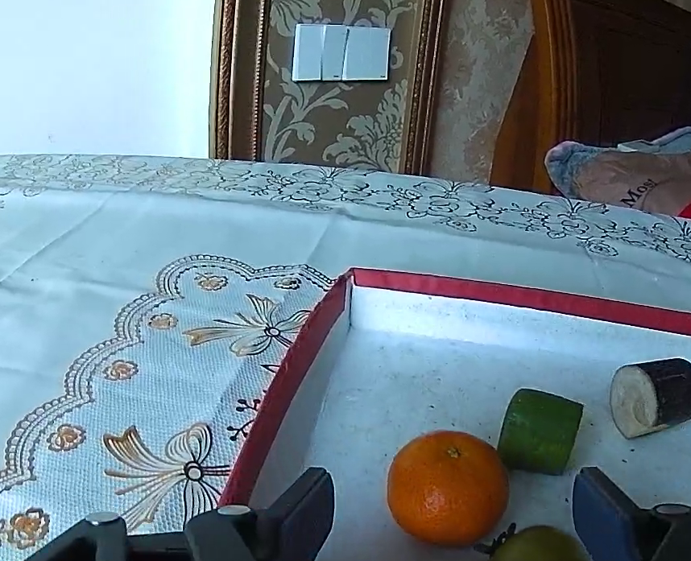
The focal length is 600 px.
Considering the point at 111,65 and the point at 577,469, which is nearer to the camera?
the point at 577,469

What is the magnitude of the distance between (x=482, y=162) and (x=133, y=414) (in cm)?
112.2

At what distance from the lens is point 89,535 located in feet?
0.288

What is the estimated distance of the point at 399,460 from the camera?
203 mm

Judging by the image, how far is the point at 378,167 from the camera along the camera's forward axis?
41.74 inches

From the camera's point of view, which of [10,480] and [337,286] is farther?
[337,286]

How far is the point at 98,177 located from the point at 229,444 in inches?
16.89

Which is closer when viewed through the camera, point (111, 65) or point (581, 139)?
point (111, 65)

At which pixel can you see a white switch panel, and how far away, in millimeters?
(341, 51), 919 millimeters

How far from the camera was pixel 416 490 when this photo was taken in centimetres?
19.2

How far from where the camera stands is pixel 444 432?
20.9 centimetres

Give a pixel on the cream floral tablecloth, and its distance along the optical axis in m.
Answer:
(17, 315), 0.333 m

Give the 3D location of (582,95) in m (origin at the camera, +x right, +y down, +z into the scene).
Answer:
(0.481, -0.400, 1.159)

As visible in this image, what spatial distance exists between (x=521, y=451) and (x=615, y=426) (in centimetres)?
7.0

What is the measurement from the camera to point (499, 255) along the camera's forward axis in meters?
0.443

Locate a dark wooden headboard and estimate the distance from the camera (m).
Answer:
(638, 82), 1.294 m

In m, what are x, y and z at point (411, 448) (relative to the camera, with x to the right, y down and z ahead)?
(0.022, 0.059, 0.205)

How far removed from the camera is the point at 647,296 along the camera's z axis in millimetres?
400

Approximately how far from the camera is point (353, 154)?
3.345 ft

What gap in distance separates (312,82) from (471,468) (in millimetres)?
823
